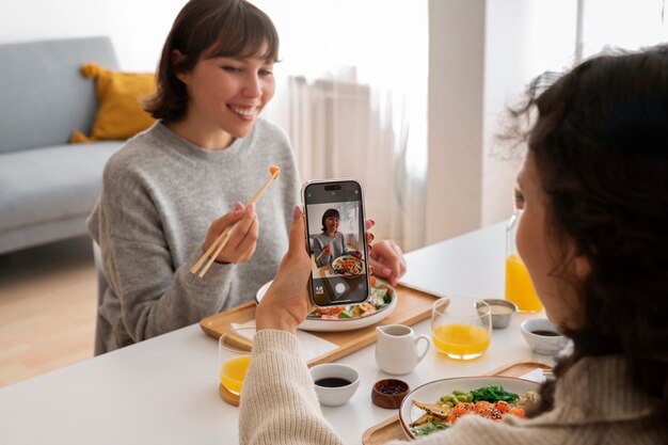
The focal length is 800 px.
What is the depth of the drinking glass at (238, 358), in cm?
123.8
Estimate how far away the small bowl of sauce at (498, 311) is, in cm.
151.5
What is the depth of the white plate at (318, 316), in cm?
145.0
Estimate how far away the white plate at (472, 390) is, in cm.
118.8
